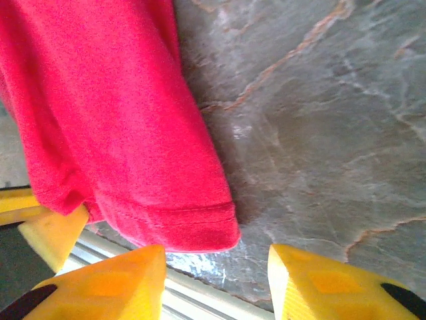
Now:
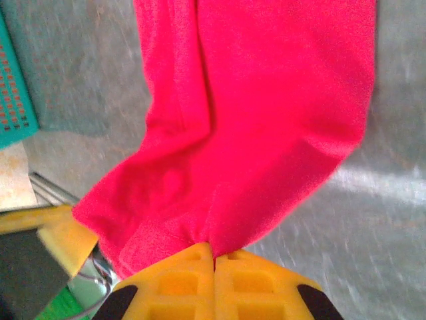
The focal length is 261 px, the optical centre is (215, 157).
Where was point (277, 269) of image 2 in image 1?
on the gripper
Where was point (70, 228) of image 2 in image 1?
moved
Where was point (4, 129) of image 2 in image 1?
out of view
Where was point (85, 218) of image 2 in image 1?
moved
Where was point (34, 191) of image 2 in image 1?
out of view
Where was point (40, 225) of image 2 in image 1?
moved
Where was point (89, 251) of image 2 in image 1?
moved
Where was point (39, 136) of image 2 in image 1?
out of view
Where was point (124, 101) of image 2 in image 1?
out of view
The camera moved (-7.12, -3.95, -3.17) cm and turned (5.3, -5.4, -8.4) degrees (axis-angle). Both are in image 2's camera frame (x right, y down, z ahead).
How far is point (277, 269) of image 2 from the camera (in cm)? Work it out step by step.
Same point in image 1: it moves with the camera, so can't triangulate
Estimated depth ≈ 7.1 cm
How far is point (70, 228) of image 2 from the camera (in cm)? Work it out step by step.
Same point in image 1: it moved, so can't triangulate
Estimated depth ≈ 15.5 cm
